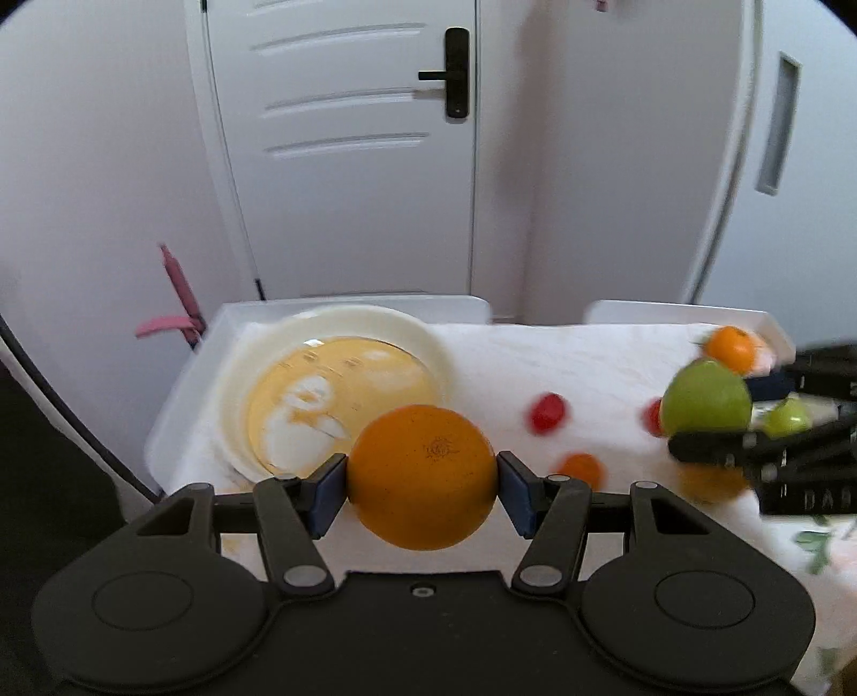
[INFO] the white door at (354, 150) vs the cream plate at (429, 343) farther: The white door
[INFO] the orange at (422, 477) width estimate: 5.3 centimetres
[INFO] farther object (the white cloth at (509, 364) | the red fruit at (548, 411)): The white cloth
[INFO] distance from the orange at (422, 477) to the white door at (354, 150): 115.9 centimetres
[INFO] line length the white cloth at (509, 364) to the cream plate at (429, 343): 7.8 centimetres
